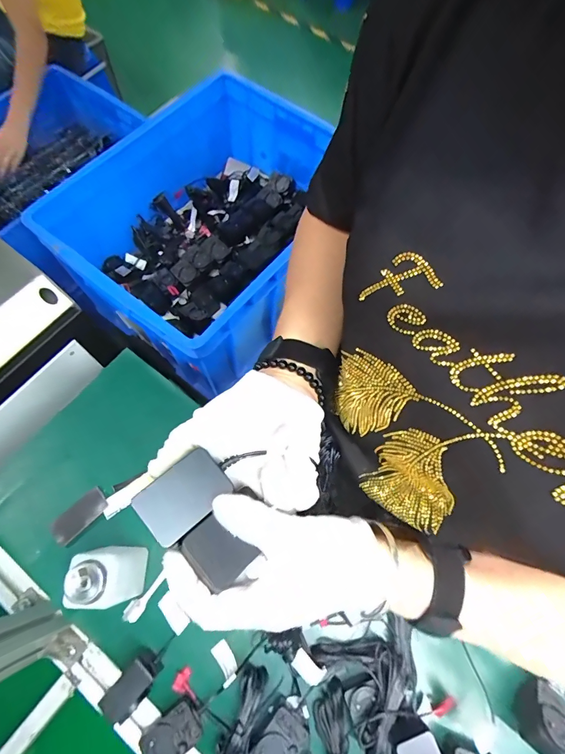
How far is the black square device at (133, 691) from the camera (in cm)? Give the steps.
Edges: (156, 656), (105, 718)
Real size ≈ 8.8 cm
Size in the image = sqrt((156 - 105)^2 + (718 - 656)^2) = 80 px
Focal length ≈ 370 px
Depth = focal length * real size / size in the image = 370 * 8.8 / 80 = 40.7 cm
